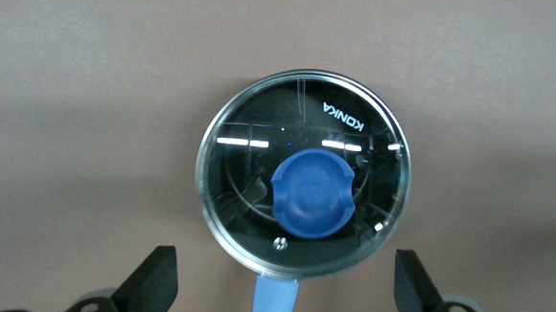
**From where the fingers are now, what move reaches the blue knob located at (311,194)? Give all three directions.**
Right: 1.1 centimetres, up: 1.1 centimetres and forward: 9.0 centimetres

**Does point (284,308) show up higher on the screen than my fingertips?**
No

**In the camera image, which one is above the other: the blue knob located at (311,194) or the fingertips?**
The blue knob located at (311,194)

